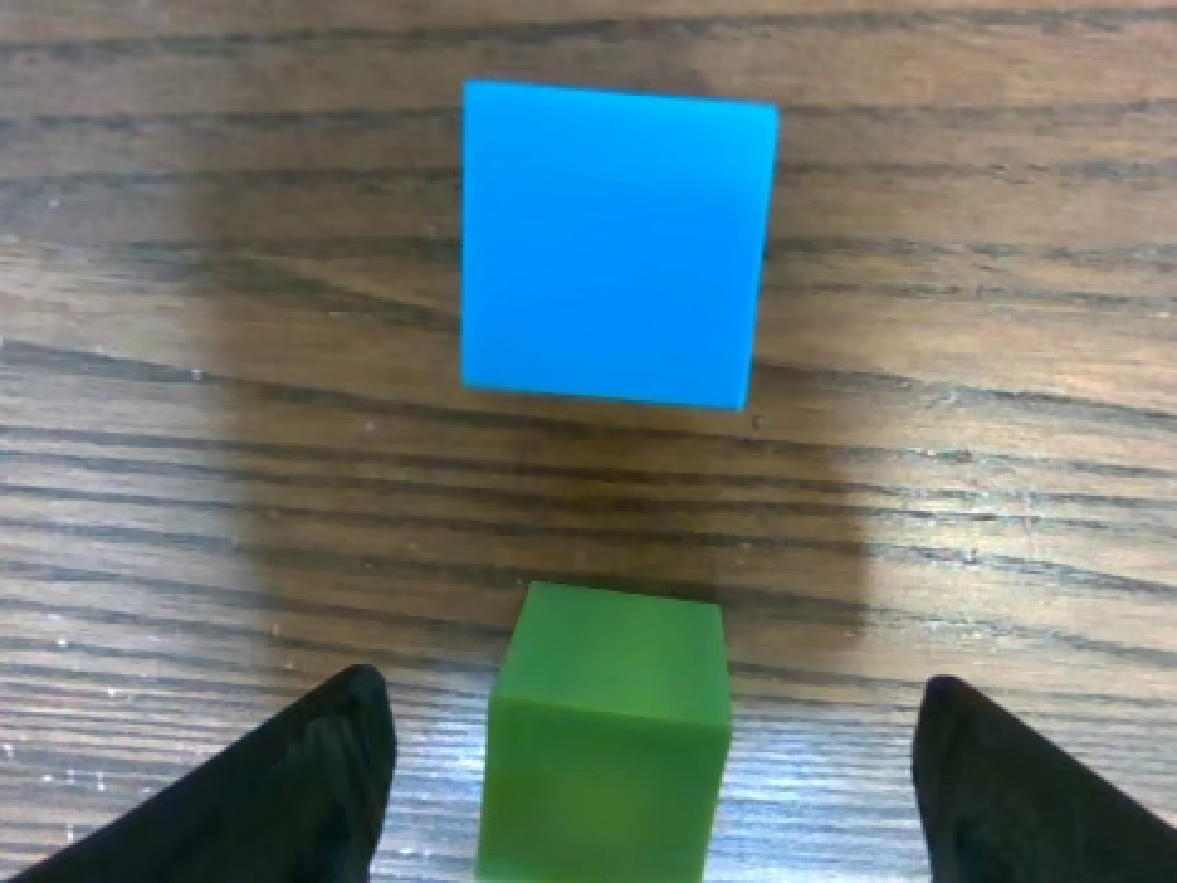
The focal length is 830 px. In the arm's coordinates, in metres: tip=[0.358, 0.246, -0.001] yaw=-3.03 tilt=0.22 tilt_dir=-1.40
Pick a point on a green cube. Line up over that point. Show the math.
Green cube: pixel (609, 750)
Going straight down, the gripper lands at: (650, 714)
Error right in the image ≈ -0.005 m
Error up in the image ≈ 0.003 m
Image right, in the arm's axes = (cos(yaw), sin(yaw)) = (cos(-3.03), sin(-3.03)) = (-0.994, -0.111)
Image up, in the arm's axes = (-sin(yaw), cos(yaw)) = (0.111, -0.994)
Move = error right × image right + error up × image up = -0.005 × (-0.994, -0.111) + 0.003 × (0.111, -0.994) = (0.005, -0.002) m
Target = tip + move = (0.358, 0.246) + (0.005, -0.002) = (0.363, 0.244) m
Distance to move = √(0.005² + (-0.002)²) = 0.005 m
Lined up before the move (within 0.02 m)? 0.005 < 0.02, so yes
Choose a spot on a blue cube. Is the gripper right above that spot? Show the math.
Blue cube: pixel (612, 245)
Going straight down, the gripper lands at: (650, 714)
Error right in the image ≈ -0.005 m
Error up in the image ≈ 0.055 m
Image right, in the arm's axes = (cos(yaw), sin(yaw)) = (cos(-3.03), sin(-3.03)) = (-0.994, -0.111)
Image up, in the arm's axes = (-sin(yaw), cos(yaw)) = (0.111, -0.994)
Move = error right × image right + error up × image up = -0.005 × (-0.994, -0.111) + 0.055 × (0.111, -0.994) = (0.011, -0.054) m
Target = tip + move = (0.358, 0.246) + (0.011, -0.054) = (0.369, 0.192) m
Distance to move = √(0.011² + (-0.054)²) = 0.055 m
Lined up (within 0.02 m)? 0.055 ≥ 0.02, so no
